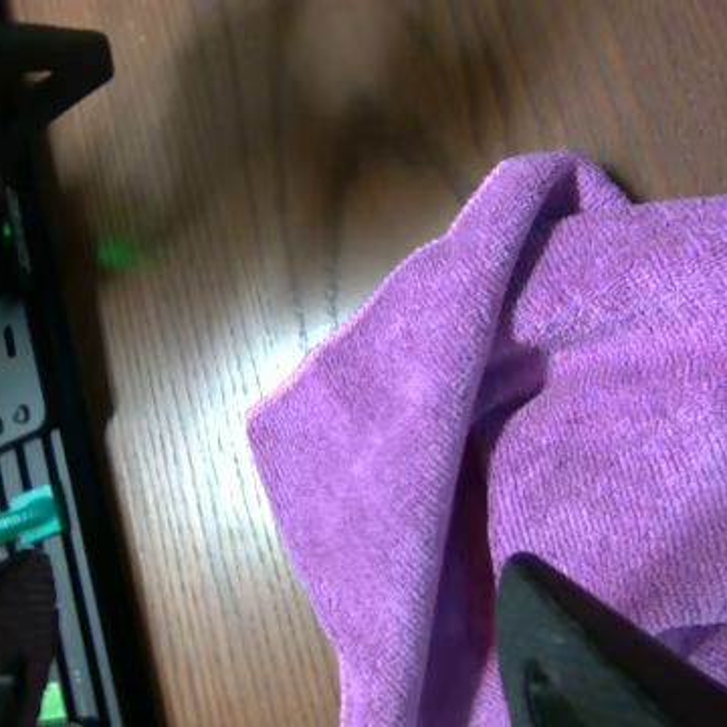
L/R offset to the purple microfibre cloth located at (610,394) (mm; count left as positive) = -92
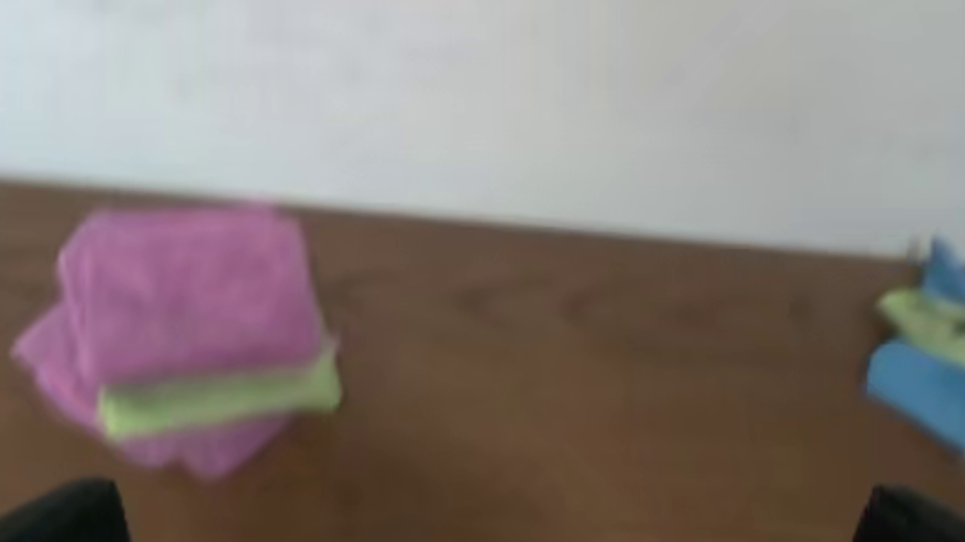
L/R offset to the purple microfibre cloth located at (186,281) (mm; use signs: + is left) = +189
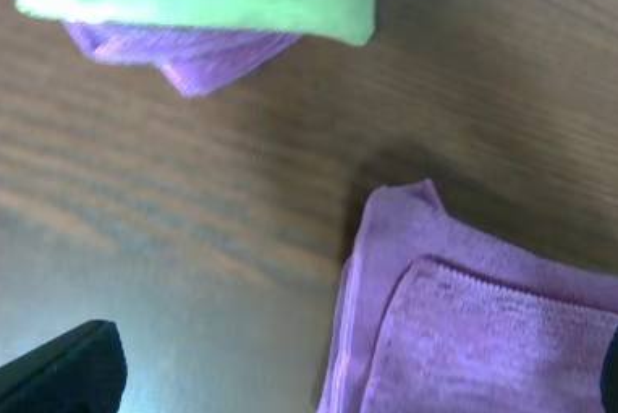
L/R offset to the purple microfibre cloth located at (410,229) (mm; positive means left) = -22
